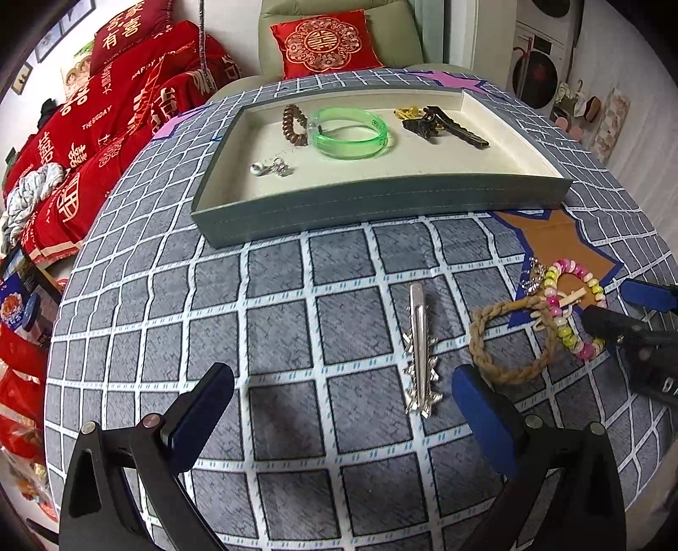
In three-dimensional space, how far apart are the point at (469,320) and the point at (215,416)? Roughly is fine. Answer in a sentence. The actual distance between the point at (469,320) and the point at (215,416) is close to 5 inches.
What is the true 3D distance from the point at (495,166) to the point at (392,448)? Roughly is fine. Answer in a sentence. The segment joining the point at (495,166) and the point at (392,448) has a length of 9 inches.
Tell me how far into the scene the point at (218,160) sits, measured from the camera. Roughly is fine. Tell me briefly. The point at (218,160) is at a depth of 7 inches.
